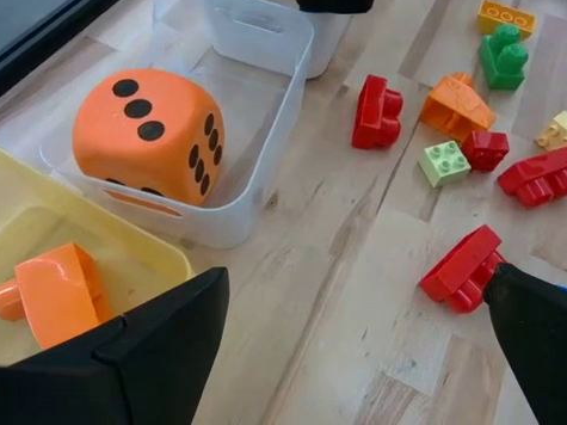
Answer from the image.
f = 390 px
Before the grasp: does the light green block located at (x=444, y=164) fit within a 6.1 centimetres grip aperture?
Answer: Yes.
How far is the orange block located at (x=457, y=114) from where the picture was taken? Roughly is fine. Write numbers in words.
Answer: Thirty-five centimetres.
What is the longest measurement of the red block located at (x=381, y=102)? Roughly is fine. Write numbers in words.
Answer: Seven centimetres.
